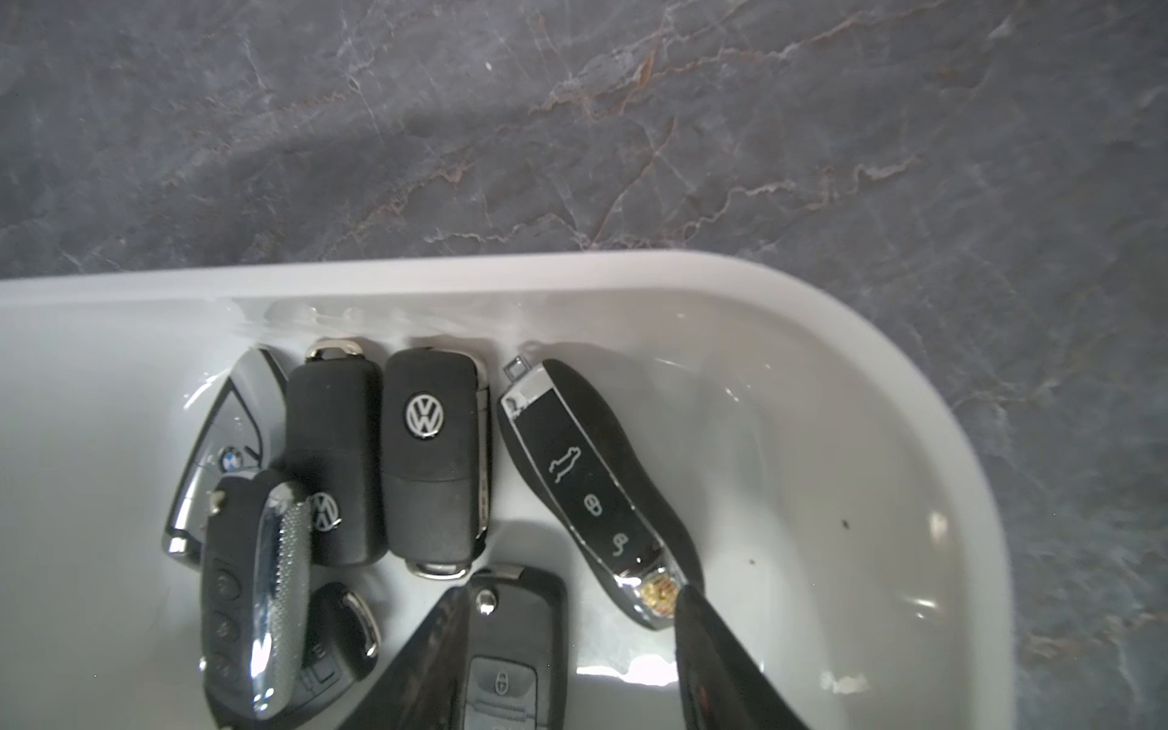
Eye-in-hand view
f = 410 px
check: width of the black three-button car key at 334,389 < 5 cm? Yes
need distance the black three-button car key at 334,389 to the logo at 423,409 About 3.2 cm
